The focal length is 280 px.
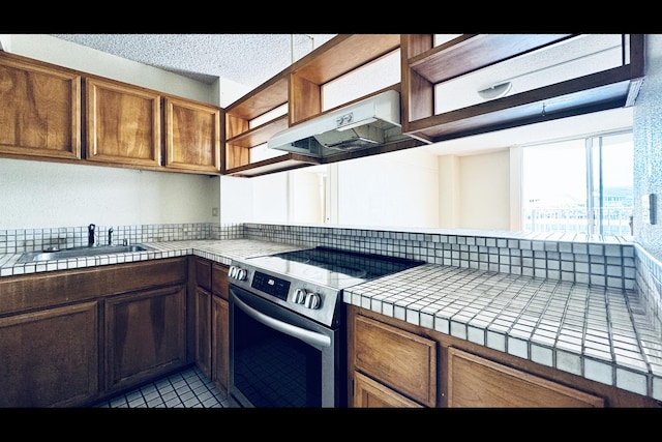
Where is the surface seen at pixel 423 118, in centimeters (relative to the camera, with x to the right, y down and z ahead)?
(39, -43, 116)

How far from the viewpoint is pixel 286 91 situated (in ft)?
6.33

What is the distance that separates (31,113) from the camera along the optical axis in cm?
158

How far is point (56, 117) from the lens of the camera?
1.64m

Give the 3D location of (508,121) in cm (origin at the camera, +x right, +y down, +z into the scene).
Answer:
(69, -39, 109)

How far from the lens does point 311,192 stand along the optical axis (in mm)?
3836

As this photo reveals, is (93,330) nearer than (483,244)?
No

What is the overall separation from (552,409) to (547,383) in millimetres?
50

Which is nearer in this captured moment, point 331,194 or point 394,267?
point 394,267

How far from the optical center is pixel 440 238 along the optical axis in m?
1.31

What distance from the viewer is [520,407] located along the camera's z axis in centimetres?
62

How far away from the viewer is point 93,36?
1939 mm

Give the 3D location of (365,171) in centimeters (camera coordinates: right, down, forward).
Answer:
(52, -74, 415)

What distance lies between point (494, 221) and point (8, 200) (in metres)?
6.78

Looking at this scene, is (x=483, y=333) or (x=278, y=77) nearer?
(x=483, y=333)

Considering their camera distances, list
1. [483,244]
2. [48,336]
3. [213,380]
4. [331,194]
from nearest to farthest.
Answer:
[483,244]
[48,336]
[213,380]
[331,194]

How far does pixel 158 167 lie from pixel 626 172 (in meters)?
5.79

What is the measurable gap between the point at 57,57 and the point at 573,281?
320cm

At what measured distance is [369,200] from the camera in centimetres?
426

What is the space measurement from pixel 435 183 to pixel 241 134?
508cm

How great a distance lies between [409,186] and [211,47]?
406 centimetres

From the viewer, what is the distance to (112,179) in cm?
215

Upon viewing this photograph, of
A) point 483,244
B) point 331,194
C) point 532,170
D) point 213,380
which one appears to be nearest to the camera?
point 483,244
